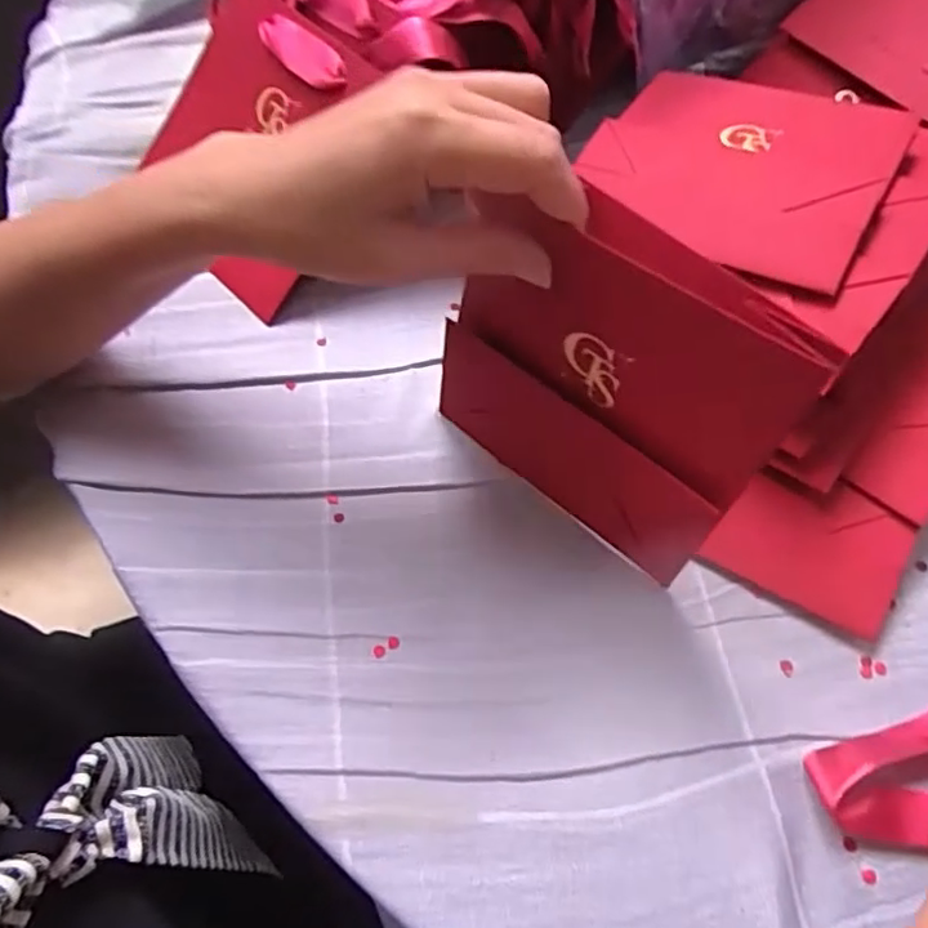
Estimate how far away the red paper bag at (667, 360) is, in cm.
29.3
